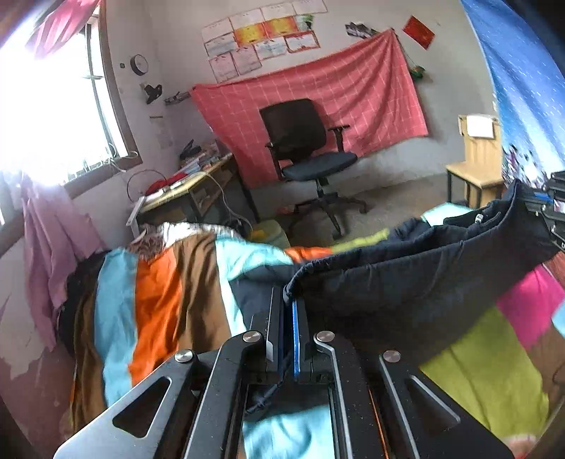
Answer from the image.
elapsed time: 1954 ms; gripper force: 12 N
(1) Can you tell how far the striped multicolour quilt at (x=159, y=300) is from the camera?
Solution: 51.3cm
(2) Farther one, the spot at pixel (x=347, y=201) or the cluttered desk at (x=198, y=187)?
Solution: the spot at pixel (x=347, y=201)
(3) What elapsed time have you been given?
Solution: 1954 ms
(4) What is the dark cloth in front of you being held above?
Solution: The dark cloth is held above the multicoloured striped bedding.
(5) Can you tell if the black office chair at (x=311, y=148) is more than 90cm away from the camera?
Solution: yes
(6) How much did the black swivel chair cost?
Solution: I can't tell from the photo.
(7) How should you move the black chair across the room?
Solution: Roll it gently on its wheels.
